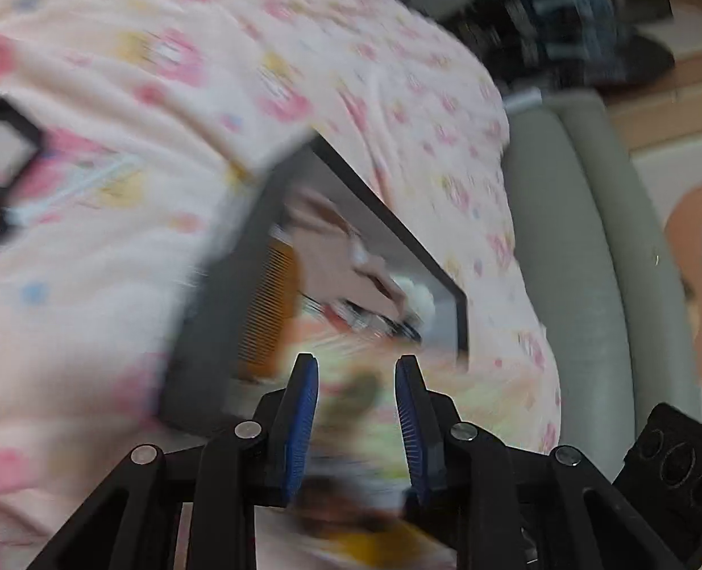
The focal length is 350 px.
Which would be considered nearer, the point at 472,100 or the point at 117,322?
the point at 117,322

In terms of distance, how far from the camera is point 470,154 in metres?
0.744

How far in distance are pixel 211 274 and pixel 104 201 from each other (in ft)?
0.333

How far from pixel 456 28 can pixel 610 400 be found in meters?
1.778

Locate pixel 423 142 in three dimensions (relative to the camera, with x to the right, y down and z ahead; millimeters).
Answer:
(141, -277, 631)

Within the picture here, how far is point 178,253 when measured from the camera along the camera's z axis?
250 millimetres

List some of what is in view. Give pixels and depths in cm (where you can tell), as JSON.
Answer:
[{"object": "orange comb", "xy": [273, 309], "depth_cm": 26.7}, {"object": "blurred yellow-green packet", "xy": [356, 417]}, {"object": "pink flowered bedspread", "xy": [128, 48], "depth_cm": 21.8}]

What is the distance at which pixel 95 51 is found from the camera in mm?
190

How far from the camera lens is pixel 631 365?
66.3cm

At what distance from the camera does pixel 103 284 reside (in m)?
0.194

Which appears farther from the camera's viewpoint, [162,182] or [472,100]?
[472,100]

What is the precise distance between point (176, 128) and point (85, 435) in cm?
25.4

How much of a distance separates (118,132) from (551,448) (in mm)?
778

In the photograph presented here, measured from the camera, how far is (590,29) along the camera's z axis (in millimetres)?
1122

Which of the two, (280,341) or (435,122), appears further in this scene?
(435,122)

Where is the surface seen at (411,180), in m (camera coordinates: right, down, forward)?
(0.103, -0.177, 0.570)

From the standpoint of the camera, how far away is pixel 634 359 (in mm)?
660

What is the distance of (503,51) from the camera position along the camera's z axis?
1443 mm
